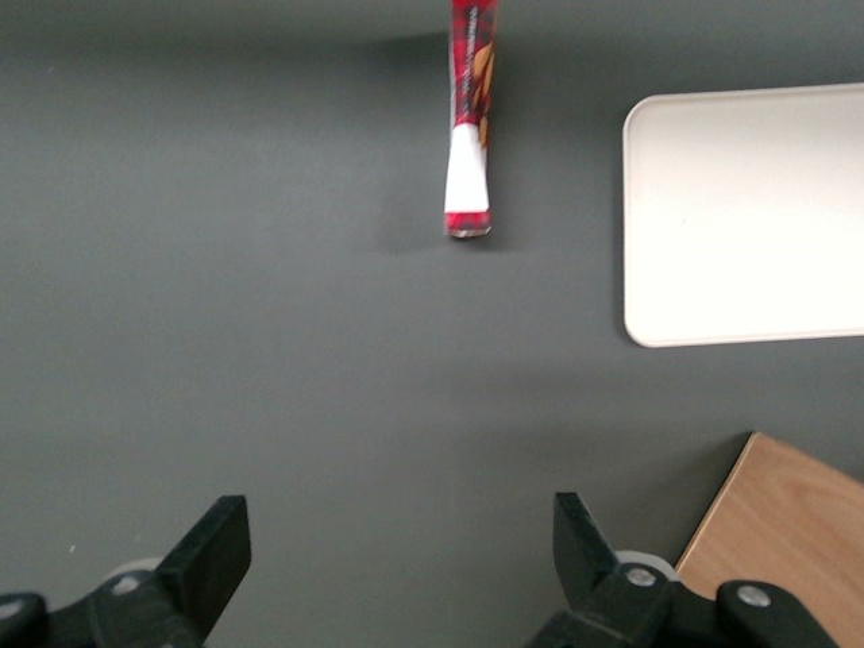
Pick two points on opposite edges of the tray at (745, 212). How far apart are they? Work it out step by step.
Real size ≈ 26.8 cm
Opposite edges: (742, 92), (745, 342)
Size in the image = √((745 - 742)² + (342 - 92)²) = 250 px
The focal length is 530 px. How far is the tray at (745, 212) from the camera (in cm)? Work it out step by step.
Depth = focal length · real size / size in the image = 530 · 26.8 / 250 = 56.8 cm
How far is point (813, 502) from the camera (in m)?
0.493
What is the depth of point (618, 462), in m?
0.612
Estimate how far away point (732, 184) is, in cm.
56.3
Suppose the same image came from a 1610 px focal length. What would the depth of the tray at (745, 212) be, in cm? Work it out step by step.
Depth = focal length · real size / size in the image = 1610 · 26.8 / 250 = 172.6 cm
